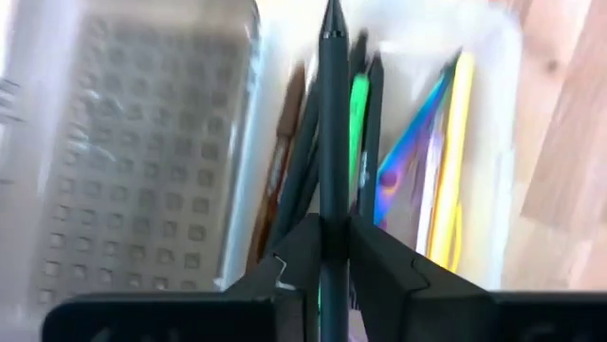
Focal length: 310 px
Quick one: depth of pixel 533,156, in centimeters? Its depth is about 18.7 cm.
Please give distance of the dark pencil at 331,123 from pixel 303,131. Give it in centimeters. They're about 8.9 cm apart.
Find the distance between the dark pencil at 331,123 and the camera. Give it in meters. It's roughly 0.097 m from the lens.
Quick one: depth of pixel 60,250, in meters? The camera is 0.199 m from pixel 60,250.
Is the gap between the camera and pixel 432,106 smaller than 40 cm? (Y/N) Y
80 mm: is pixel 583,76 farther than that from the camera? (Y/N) Y
